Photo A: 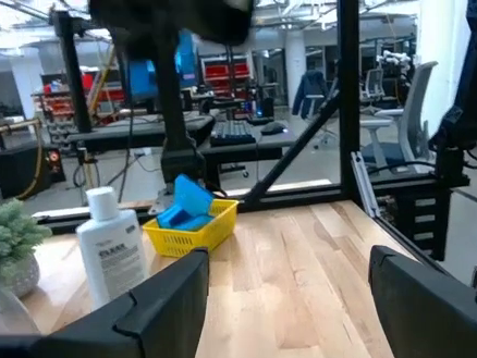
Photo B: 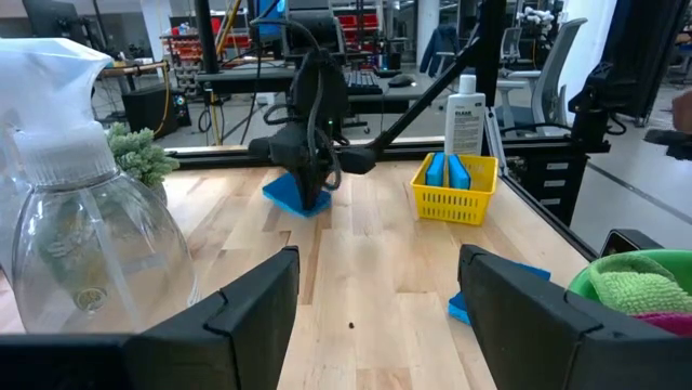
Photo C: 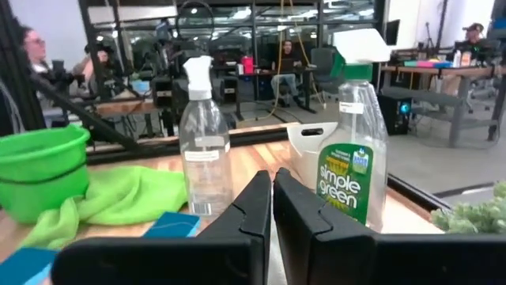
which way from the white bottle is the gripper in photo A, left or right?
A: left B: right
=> B
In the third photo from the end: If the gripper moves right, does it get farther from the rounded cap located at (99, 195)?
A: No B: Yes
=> B
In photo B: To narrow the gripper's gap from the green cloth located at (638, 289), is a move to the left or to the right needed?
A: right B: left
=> A
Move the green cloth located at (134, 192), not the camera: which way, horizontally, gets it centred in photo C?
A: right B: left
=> A
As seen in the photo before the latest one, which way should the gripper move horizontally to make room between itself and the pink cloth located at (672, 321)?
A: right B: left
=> B
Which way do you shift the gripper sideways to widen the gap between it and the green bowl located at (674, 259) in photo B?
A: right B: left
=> B
